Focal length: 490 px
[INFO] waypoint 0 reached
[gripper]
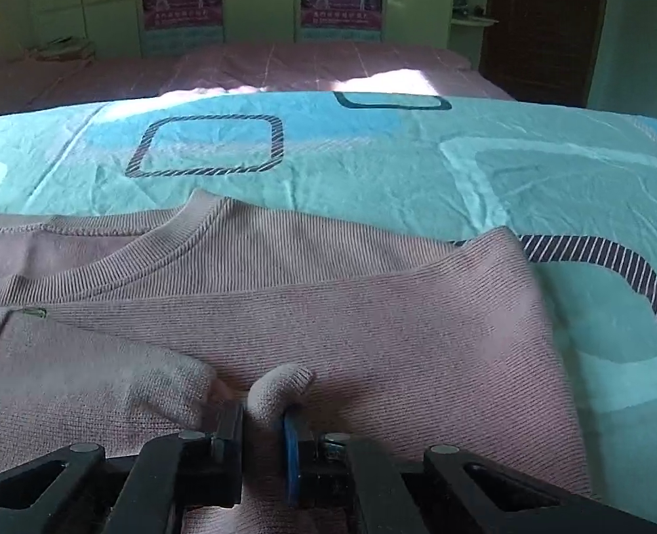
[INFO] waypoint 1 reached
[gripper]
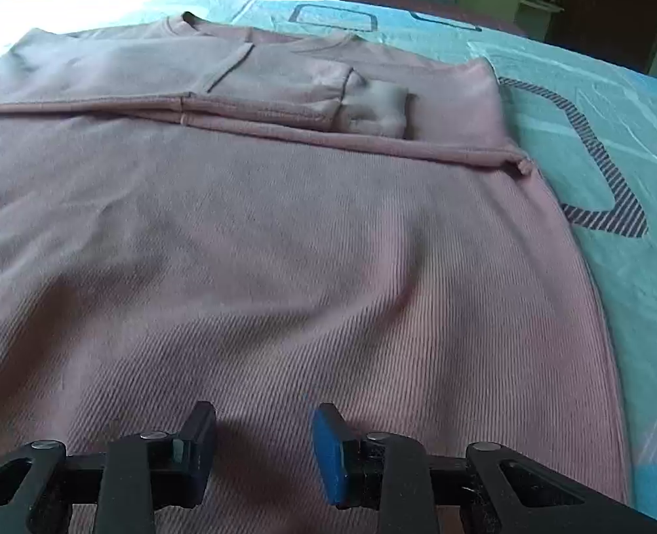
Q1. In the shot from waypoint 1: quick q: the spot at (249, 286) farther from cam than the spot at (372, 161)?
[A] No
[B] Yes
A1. A

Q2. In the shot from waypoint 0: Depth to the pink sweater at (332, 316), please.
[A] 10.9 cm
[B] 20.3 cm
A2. B

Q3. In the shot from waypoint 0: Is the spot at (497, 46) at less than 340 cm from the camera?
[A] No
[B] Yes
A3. B

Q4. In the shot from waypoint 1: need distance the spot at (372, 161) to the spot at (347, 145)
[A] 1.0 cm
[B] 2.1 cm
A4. B

